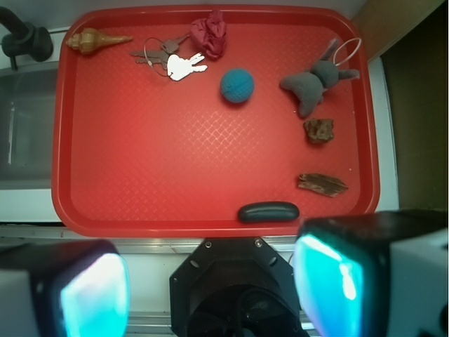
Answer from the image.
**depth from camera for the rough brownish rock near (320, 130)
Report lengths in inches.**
Around 10.5 inches.

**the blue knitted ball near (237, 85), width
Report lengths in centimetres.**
I'd say 3.9 centimetres.

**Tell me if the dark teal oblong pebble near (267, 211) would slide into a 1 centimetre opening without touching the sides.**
No

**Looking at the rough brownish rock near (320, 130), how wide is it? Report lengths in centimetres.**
About 3.3 centimetres, judging by the image.

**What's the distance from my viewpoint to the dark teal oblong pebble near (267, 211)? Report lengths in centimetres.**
Depth: 27.0 centimetres.

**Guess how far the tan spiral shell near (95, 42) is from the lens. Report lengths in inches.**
11.5 inches or so.

